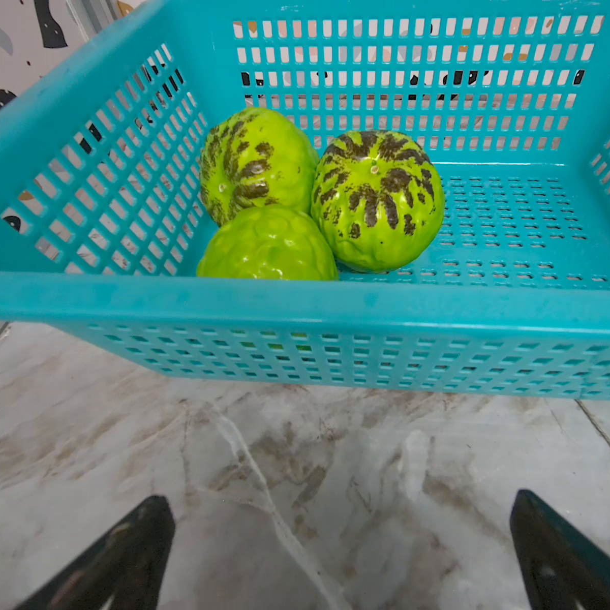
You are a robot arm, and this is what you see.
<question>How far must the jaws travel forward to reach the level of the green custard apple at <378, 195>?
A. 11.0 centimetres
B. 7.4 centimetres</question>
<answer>A</answer>
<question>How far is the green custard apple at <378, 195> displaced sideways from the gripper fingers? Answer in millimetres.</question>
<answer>18 millimetres to the right</answer>
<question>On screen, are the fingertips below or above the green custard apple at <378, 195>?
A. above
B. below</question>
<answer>B</answer>
